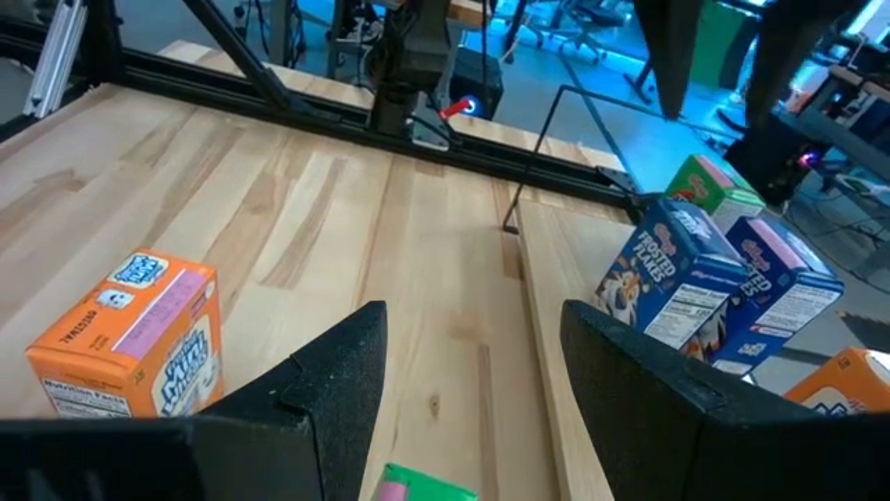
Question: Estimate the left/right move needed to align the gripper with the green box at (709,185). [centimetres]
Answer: Looks like 22.8 centimetres to the right.

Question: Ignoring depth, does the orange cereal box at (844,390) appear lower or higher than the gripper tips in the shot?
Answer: The orange cereal box at (844,390) is lower in the shot.

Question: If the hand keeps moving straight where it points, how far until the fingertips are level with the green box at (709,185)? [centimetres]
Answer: Around 30.0 centimetres forward.

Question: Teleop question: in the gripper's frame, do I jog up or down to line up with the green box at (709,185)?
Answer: Go down.

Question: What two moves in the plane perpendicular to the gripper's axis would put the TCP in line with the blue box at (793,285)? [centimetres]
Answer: Move 22.7 centimetres to the right and 7.6 centimetres down.

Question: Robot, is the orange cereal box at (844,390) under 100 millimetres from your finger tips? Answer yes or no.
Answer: No

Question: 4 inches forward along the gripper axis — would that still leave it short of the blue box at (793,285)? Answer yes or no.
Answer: Yes

